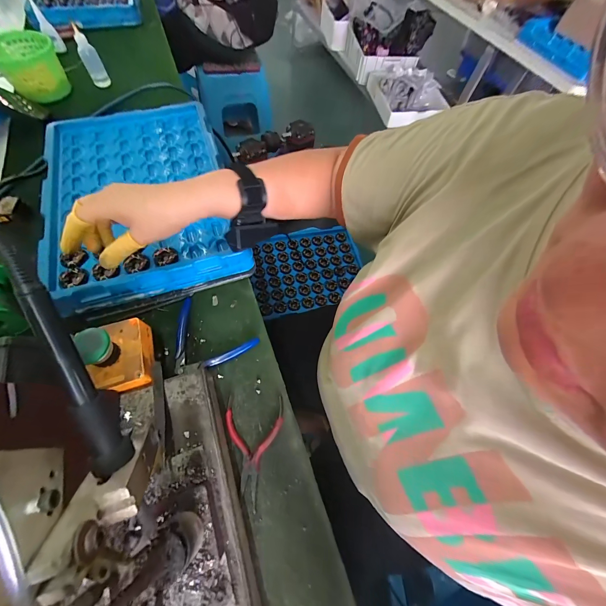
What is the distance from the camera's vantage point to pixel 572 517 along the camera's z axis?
16.0cm

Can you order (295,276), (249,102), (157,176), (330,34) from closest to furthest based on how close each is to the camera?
(157,176) < (295,276) < (249,102) < (330,34)

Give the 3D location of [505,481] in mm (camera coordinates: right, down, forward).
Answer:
(141, 124, 187)

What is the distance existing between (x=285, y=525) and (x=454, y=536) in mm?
177

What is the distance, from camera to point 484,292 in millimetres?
193

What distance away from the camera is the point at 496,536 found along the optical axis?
0.616 feet

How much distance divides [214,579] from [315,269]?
25.45 inches

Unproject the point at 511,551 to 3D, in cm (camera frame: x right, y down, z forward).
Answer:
(14.1, 16.8, 18.3)

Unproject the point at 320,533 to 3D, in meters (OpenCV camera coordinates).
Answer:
(0.019, 0.256, 0.295)

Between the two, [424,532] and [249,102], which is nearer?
[424,532]

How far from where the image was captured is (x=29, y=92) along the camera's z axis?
1.851 ft

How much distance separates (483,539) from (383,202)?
0.970ft

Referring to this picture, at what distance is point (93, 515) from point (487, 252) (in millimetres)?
289

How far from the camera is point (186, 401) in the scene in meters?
0.297

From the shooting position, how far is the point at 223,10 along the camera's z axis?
100.4 centimetres

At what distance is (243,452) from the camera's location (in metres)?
0.315

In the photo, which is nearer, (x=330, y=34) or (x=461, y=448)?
(x=461, y=448)

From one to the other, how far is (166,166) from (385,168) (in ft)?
1.263

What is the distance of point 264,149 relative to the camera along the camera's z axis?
868 mm

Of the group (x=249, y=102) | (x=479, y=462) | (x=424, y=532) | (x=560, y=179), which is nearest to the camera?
(x=560, y=179)

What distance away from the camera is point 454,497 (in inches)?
8.36

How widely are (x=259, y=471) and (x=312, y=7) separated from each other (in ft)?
9.688
